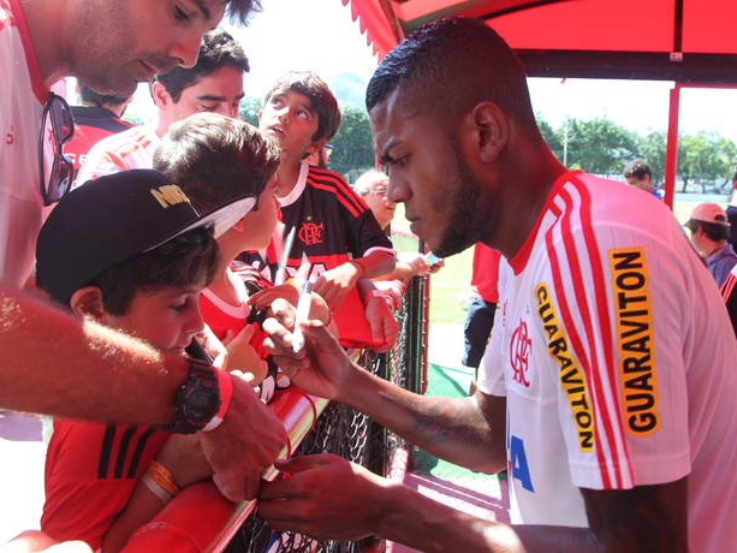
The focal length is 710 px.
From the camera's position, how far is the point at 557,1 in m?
5.28

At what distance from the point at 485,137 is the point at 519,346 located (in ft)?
1.70

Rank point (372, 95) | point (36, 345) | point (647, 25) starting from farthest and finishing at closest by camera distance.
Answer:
point (647, 25), point (372, 95), point (36, 345)

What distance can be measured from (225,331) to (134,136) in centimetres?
110

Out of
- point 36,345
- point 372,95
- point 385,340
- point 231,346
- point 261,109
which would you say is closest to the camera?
point 36,345

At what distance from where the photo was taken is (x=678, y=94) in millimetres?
5857

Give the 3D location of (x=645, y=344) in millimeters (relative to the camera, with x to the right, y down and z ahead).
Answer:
(478, 117, 1233)

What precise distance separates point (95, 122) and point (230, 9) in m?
1.61

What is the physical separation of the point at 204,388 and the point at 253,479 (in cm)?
19

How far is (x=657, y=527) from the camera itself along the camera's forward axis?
4.04 feet

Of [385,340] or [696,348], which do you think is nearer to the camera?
[696,348]

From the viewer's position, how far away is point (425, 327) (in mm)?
7046

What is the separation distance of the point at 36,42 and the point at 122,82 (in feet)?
0.73

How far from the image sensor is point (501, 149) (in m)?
1.70

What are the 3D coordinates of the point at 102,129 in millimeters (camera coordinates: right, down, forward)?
(-1434, -795, 3849)

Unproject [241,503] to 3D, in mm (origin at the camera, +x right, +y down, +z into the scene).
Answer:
(-231, 411, 1295)

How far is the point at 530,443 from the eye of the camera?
4.85 feet

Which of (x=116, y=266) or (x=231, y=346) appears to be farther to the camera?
(x=231, y=346)

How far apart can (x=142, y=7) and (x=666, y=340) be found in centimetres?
146

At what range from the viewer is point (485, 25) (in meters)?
1.94

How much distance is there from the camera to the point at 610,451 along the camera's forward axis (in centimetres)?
123

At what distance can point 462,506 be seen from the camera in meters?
5.05

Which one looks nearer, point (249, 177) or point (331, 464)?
point (331, 464)
